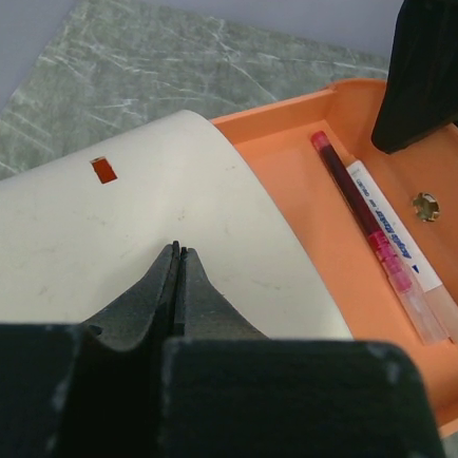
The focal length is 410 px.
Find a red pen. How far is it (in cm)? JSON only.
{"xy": [406, 288], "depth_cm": 22.8}
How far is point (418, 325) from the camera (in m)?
0.22
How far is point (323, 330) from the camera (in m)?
0.15
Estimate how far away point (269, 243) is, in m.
0.16
